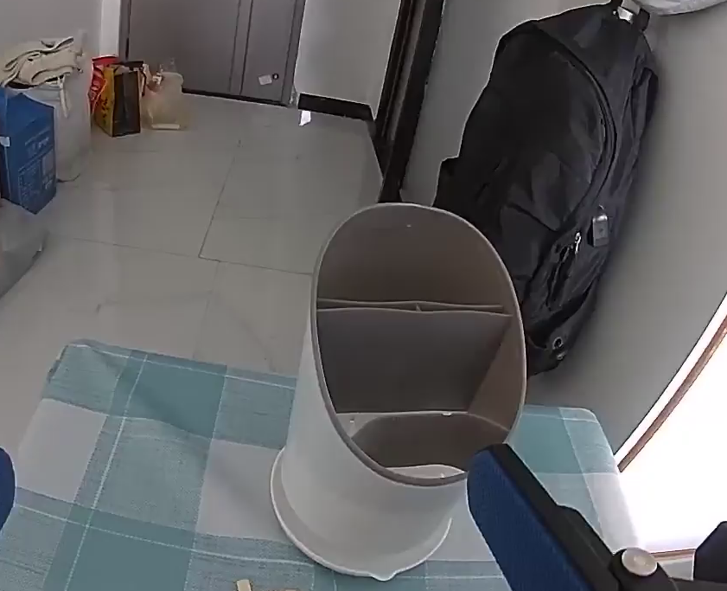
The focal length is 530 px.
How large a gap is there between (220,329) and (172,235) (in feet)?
1.216

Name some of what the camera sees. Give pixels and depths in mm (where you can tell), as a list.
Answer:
- checked cloth [102,491]: 270 mm
- holder [400,404]

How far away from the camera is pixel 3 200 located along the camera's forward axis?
101.3 cm

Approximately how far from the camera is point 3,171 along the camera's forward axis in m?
1.014

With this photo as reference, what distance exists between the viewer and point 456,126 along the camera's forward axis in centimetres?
119.5

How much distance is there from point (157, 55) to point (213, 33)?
30.0cm

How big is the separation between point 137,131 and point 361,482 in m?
1.889

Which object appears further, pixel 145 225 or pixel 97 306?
pixel 145 225

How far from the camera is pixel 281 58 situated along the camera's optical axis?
2.307m

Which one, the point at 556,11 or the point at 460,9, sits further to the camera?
the point at 460,9

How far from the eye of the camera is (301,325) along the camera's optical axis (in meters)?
1.116

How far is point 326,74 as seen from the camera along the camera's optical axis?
2.369 m

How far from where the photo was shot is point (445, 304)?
284 mm

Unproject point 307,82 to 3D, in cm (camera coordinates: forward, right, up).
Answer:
(238.4, -23.2, 100.6)

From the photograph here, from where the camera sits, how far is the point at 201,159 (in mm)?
1702

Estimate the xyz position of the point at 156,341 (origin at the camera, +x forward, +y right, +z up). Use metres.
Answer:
(0.965, -0.393, -0.089)

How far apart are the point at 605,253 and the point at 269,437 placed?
0.398 metres

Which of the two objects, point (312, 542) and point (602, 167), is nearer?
point (312, 542)
